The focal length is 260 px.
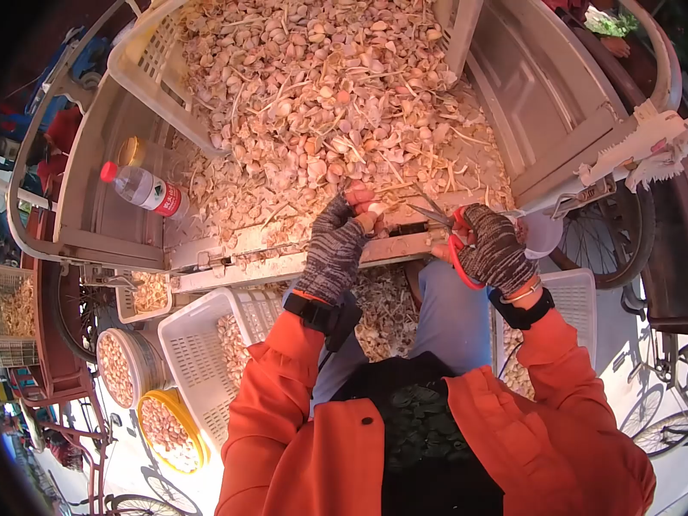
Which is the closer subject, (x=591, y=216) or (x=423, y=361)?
(x=423, y=361)

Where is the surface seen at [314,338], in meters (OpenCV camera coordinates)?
(-0.037, 0.099, 0.315)

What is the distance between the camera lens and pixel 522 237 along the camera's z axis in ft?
2.744

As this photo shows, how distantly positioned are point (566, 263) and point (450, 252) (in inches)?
33.80

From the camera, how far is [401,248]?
17.02 inches

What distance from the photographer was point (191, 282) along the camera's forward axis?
49.4 centimetres

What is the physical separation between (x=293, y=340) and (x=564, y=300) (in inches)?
35.98

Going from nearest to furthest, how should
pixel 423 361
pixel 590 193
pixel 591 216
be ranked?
1. pixel 590 193
2. pixel 423 361
3. pixel 591 216

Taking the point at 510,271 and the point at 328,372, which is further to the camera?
the point at 328,372

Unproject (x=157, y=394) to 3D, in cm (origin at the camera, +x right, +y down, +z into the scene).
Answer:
(-65.2, 45.3, 64.4)

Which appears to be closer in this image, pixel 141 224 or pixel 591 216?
pixel 141 224

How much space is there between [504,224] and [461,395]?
21.5 cm

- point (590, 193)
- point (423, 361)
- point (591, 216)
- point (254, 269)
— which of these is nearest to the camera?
point (590, 193)

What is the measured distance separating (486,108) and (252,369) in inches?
23.75

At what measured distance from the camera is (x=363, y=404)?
10.88 inches

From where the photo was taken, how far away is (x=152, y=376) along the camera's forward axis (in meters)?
0.749

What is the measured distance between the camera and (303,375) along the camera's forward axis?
290 millimetres

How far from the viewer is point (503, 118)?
1.272ft

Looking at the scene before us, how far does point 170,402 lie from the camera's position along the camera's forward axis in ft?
2.058

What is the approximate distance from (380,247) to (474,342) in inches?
9.24

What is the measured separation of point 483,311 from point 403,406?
23.2cm

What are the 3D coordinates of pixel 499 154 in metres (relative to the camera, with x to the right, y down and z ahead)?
(0.293, -0.202, 0.414)

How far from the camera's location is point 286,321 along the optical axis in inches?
12.24
